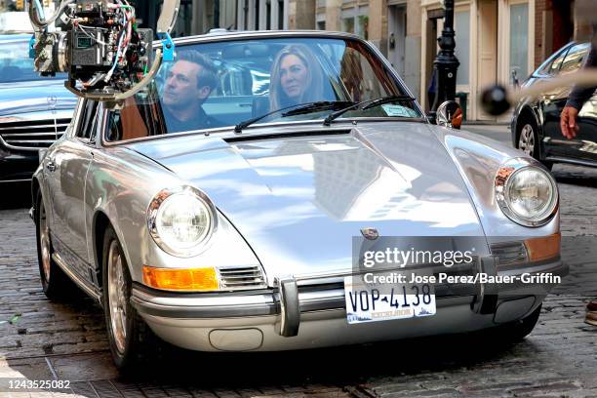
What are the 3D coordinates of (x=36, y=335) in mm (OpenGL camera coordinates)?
(-1278, -664, -9381)

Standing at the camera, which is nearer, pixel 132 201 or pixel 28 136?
pixel 132 201

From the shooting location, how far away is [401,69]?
59.4 meters

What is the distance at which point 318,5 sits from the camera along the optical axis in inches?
2855

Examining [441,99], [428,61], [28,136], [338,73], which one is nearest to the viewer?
[338,73]

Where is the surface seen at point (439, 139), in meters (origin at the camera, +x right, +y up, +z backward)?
(0.62, 0.26, -8.44)

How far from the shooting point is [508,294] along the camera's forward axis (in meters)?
7.23

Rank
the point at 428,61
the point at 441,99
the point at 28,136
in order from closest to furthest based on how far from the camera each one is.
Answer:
the point at 28,136, the point at 441,99, the point at 428,61

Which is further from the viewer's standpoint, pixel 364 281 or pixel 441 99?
pixel 441 99

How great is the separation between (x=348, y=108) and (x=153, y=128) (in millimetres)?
946

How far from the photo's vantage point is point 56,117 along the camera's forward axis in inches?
778

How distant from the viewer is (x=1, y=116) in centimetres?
1965

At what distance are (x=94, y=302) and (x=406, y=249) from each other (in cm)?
424

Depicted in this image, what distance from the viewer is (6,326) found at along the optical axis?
9.74 metres

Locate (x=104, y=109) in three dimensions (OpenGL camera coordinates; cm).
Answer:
(-94, 43, -931)

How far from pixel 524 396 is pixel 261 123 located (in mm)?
2555

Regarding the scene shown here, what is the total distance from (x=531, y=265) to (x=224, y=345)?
1258 millimetres

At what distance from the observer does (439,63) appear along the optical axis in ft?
110

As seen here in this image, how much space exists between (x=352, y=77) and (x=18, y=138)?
1069cm

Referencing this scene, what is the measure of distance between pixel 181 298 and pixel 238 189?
67 centimetres

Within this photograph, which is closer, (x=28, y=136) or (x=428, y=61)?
(x=28, y=136)

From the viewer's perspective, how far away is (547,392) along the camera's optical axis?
681cm

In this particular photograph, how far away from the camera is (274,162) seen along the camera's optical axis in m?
7.79
